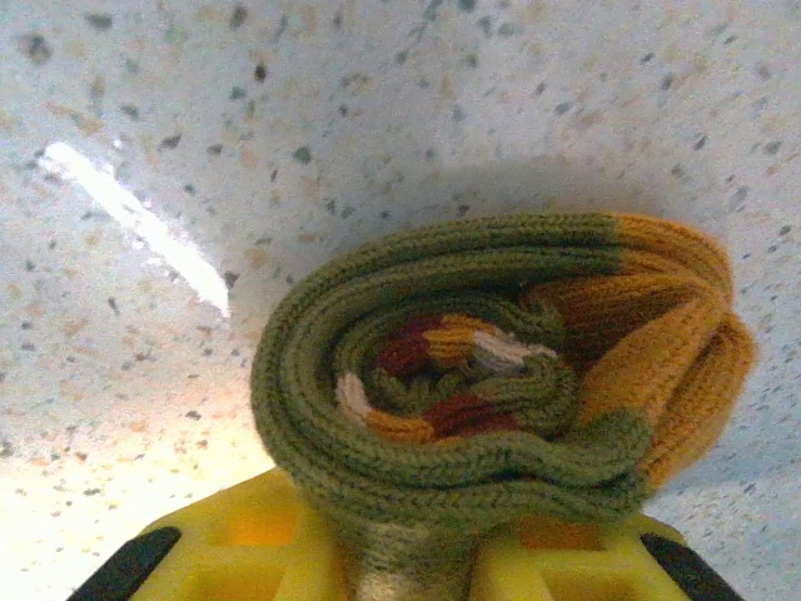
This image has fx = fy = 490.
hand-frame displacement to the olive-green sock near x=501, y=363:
Right by 0.02 m, then up by 0.03 m, then back by 0.00 m.
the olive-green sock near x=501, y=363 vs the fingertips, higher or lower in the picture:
Higher.
